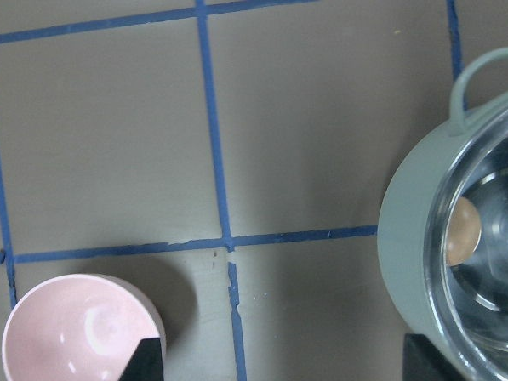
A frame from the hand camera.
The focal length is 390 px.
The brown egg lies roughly 22.6 centimetres from the fingertips.
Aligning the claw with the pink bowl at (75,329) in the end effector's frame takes 19.3 centimetres to the left and 9.8 centimetres down.
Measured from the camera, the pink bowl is 40.6 centimetres away.
